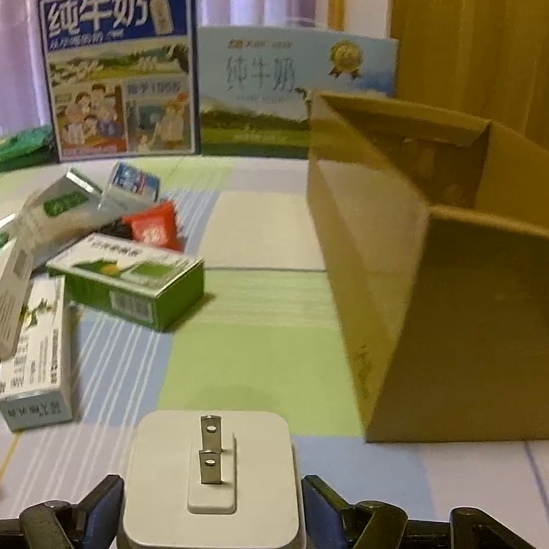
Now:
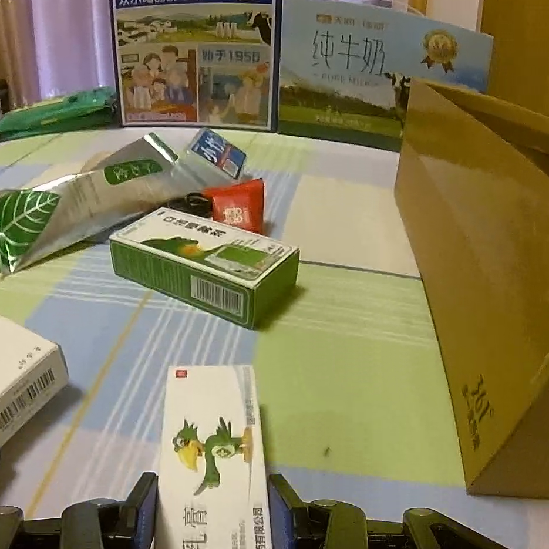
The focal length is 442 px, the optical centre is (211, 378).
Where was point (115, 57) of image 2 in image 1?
[49, 96]
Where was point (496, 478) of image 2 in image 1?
[386, 425]
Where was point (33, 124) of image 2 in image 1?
out of view
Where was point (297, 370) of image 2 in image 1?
[209, 358]
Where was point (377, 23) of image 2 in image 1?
[286, 43]
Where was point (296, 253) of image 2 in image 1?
[200, 263]
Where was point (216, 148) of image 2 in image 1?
[133, 178]
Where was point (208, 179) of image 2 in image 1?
[129, 205]
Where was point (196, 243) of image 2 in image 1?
[115, 263]
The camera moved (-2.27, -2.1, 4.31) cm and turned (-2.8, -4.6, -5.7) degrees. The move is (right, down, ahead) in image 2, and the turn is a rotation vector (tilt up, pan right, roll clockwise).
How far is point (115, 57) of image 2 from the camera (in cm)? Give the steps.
Same point in image 1: (49, 96)
Lens distortion: too large to triangulate
Depth ≈ 47.4 cm
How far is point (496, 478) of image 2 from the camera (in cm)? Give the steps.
Same point in image 1: (386, 425)
Lens distortion: too large to triangulate
Depth ≈ 16.1 cm
